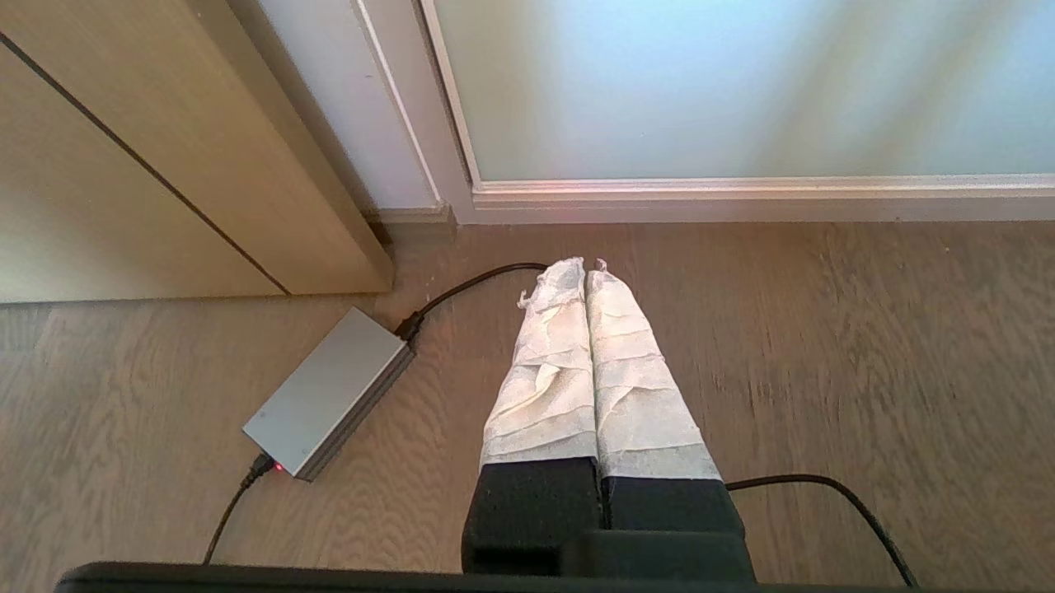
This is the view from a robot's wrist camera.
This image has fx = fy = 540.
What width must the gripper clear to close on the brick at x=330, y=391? 110 mm
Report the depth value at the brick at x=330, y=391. 694 mm
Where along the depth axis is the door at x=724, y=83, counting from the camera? 613 mm
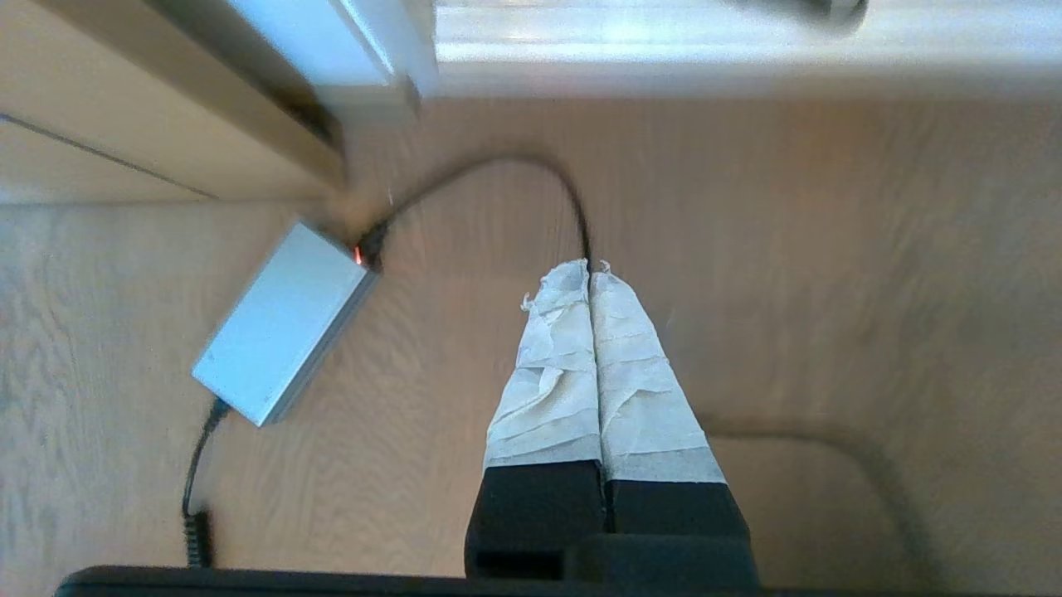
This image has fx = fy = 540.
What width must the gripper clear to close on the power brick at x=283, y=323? 110 mm
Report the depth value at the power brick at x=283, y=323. 592 mm
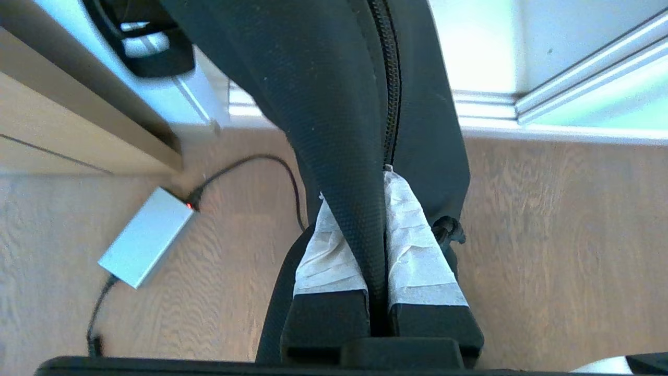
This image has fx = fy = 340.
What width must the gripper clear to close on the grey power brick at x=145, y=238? 107 mm
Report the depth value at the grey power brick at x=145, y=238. 764 mm
